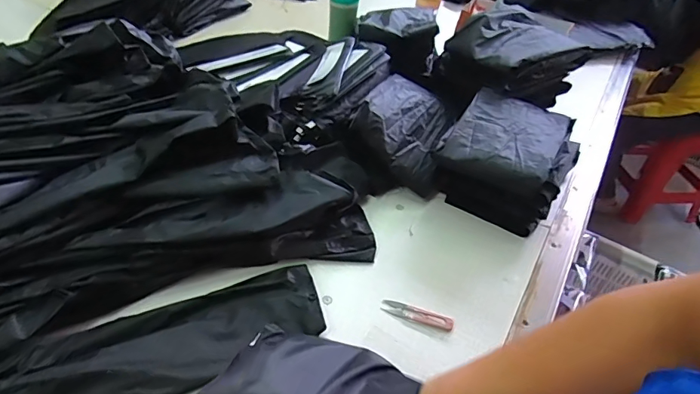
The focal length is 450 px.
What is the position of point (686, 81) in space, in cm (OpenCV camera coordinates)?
(151.8, -51.9, 201.4)

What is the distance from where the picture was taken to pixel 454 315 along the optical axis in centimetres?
65.6

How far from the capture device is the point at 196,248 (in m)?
0.640

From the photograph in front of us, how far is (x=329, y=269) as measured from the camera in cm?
69.4

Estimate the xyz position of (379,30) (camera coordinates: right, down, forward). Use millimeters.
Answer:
(70, -390, 1047)

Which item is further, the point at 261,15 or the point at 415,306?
the point at 261,15

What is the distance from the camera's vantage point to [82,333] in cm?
57.5

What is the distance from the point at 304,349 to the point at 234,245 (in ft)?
0.738

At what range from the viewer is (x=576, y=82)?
1526 millimetres

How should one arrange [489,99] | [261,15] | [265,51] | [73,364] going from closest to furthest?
[73,364], [489,99], [265,51], [261,15]

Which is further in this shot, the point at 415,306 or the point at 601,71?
the point at 601,71

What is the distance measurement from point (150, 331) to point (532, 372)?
18.23 inches

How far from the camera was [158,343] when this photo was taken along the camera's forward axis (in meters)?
0.570

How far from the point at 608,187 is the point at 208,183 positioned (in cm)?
230.1

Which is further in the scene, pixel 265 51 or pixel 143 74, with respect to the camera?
pixel 265 51

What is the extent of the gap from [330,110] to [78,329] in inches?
21.37

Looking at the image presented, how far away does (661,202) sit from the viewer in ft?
7.666

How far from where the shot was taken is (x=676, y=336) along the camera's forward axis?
334 millimetres

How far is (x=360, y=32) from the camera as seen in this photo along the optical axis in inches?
41.10

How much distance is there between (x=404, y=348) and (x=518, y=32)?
0.781 metres

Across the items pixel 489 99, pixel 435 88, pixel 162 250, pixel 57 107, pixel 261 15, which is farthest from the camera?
pixel 261 15

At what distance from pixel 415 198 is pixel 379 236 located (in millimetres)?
128

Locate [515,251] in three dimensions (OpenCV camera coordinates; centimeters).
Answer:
(28.5, 9.4, 77.2)
